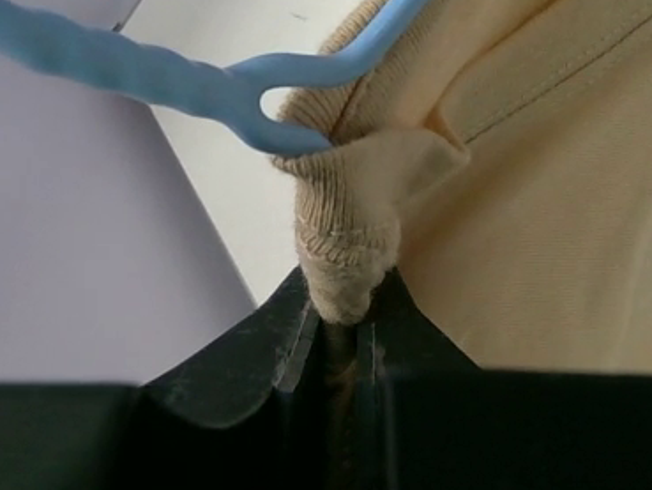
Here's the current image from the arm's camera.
**Question:** Say how far the point at (260, 266) is from the point at (85, 276).
[1] 8.5 centimeters [2] 3.0 centimeters [3] 5.1 centimeters [4] 14.4 centimeters
**Answer:** 4

**Question:** Give an estimate of the distance between the point at (129, 220) and the point at (324, 255).
[1] 32.1 centimeters [2] 100.4 centimeters [3] 18.1 centimeters [4] 56.7 centimeters
**Answer:** 4

**Question:** For this image, determine the depth of the point at (129, 220).
[1] 38.8 centimeters [2] 64.5 centimeters [3] 107.2 centimeters
**Answer:** 2

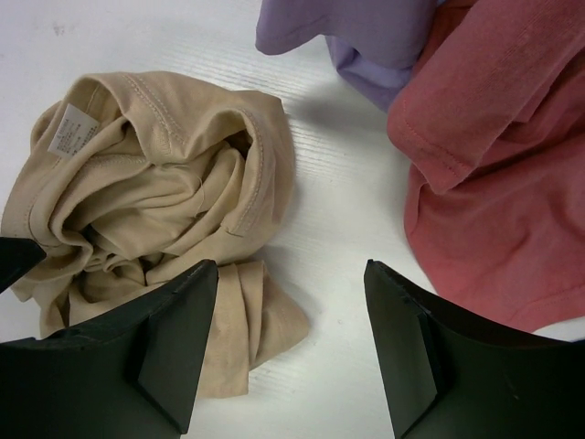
**Question:** Say how far the point at (38, 296) is from the point at (219, 125).
[1] 16.8 centimeters [2] 8.5 centimeters
**Answer:** 1

**Question:** Give an estimate of the distance between the point at (22, 394) and the point at (151, 131).
[1] 17.0 centimeters [2] 9.4 centimeters
**Answer:** 1

**Question:** For this image, determine the depth of the point at (22, 394).
[1] 2.3 centimeters [2] 4.9 centimeters
**Answer:** 2

